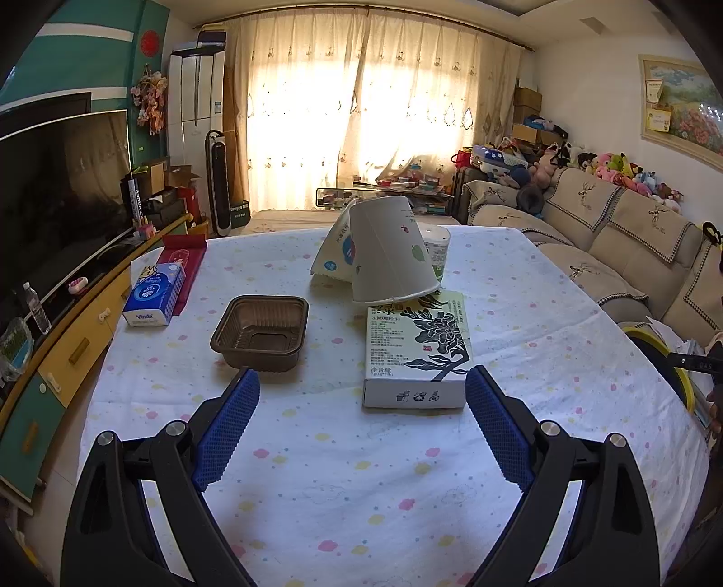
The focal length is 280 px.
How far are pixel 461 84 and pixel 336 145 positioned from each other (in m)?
1.455

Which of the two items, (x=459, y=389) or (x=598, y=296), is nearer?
(x=459, y=389)

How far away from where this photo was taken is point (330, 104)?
2171 mm

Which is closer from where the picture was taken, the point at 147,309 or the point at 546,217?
the point at 147,309

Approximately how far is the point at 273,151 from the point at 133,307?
104.75 inches

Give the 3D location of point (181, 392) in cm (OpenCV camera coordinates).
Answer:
(-13.3, 7.1, 16.9)

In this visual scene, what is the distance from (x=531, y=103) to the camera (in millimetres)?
1933

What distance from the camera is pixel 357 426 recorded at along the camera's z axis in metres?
0.165

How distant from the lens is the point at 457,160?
2.403 metres

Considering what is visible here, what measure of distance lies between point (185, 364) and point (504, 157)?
2.548m

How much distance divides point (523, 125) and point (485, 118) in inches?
17.62

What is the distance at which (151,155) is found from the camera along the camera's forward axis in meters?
1.599

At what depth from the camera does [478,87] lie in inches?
80.00

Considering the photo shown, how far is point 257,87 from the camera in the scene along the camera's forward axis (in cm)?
197.5

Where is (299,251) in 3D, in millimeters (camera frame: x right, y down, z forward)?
(-75, -59, 343)

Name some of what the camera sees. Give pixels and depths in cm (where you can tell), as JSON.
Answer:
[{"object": "red packet", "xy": [185, 258], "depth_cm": 30.0}, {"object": "upturned paper cup", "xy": [391, 253], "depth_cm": 21.6}, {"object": "flat green-and-white box", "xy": [418, 348], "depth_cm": 18.4}, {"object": "blue tissue box", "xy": [154, 296], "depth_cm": 22.1}, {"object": "small tub", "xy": [436, 249], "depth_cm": 25.7}, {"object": "TV", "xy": [59, 194]}]

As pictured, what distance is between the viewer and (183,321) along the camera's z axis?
0.235 metres
